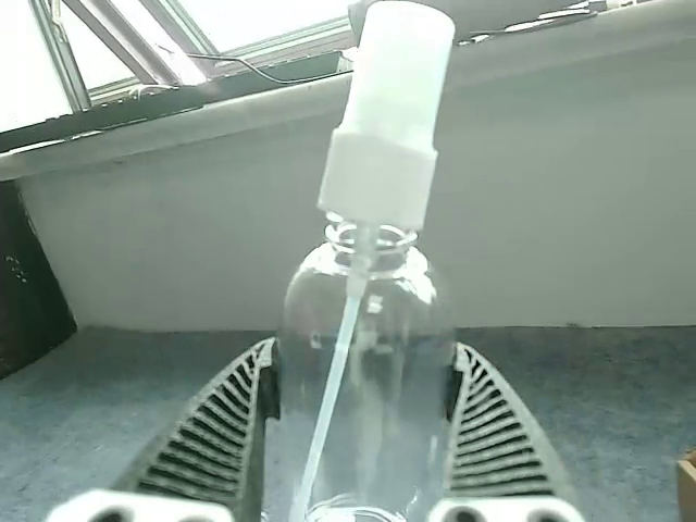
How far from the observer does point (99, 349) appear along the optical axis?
658mm

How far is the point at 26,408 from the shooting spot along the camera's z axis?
21.58 inches

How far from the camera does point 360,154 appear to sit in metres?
0.09

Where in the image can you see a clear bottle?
(371, 317)

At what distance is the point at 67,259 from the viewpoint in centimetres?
70.0

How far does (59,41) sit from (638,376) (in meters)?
0.84

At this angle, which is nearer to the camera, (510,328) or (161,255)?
(510,328)

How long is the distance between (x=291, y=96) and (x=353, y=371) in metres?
0.39

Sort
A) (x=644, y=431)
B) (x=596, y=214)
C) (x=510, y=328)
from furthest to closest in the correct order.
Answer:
1. (x=510, y=328)
2. (x=596, y=214)
3. (x=644, y=431)

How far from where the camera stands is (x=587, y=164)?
0.42 metres

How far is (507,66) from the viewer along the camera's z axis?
0.39 meters

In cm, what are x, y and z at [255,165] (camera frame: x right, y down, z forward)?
(-11.4, -10.4, 52.9)

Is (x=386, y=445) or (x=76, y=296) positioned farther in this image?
(x=76, y=296)

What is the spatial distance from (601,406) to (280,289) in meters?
0.36

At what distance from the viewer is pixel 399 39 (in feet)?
0.29

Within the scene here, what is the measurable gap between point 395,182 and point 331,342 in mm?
38

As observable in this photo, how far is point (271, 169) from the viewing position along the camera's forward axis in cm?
52.4

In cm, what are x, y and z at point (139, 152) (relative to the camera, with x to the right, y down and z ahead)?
(-25.7, -12.7, 57.4)
